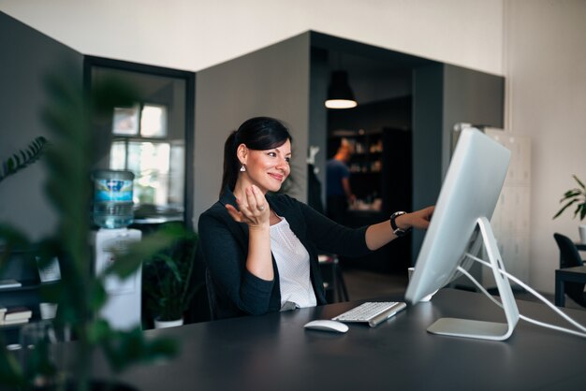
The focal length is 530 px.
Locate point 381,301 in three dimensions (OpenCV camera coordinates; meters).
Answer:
(0.32, 0.39, 1.92)

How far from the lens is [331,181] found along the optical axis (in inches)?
336

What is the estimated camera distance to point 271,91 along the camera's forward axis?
4.52m

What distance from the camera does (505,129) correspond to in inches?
282

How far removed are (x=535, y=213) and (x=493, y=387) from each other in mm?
6472

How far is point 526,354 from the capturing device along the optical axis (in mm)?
1291

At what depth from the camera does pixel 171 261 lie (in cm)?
413

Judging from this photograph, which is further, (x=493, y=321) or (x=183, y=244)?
(x=183, y=244)

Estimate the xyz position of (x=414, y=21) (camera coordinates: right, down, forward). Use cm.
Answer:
(144, -207, 630)

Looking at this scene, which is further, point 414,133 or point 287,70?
point 414,133

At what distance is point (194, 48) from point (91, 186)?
4598 millimetres

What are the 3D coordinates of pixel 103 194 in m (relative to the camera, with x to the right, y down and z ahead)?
(-1.43, -0.01, 4.01)

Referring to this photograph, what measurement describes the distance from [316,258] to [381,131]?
7428 mm

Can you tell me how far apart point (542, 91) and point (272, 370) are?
6.82 m

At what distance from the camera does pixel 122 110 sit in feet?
1.65

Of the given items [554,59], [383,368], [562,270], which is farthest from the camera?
[554,59]

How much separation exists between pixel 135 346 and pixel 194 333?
989 mm

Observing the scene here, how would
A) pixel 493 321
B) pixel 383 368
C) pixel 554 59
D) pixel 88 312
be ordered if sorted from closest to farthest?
pixel 88 312 < pixel 383 368 < pixel 493 321 < pixel 554 59

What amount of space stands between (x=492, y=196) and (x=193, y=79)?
3825 millimetres

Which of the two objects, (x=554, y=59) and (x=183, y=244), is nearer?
(x=183, y=244)

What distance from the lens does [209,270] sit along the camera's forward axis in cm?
187

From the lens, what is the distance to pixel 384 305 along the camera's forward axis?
1782 millimetres

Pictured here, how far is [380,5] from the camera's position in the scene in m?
5.99
